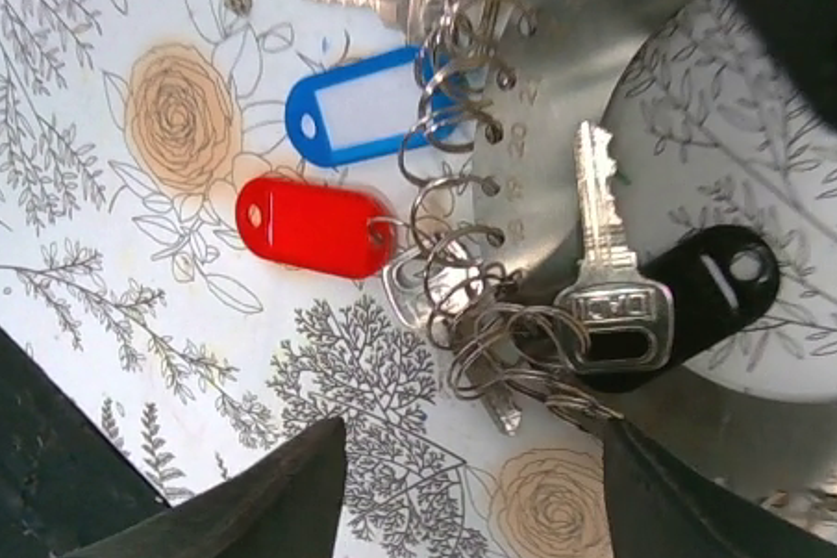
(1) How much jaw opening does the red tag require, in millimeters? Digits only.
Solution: 22
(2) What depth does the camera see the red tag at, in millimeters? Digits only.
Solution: 187
